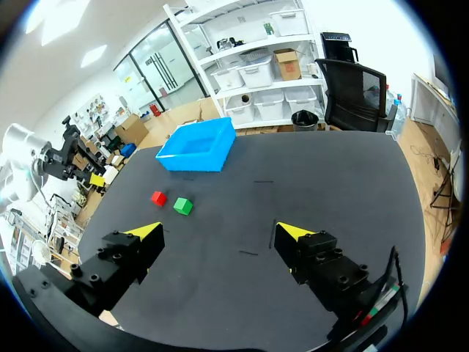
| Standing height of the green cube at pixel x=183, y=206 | 3cm |
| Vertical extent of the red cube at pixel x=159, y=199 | 3cm |
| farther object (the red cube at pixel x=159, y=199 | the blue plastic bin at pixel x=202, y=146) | The blue plastic bin |
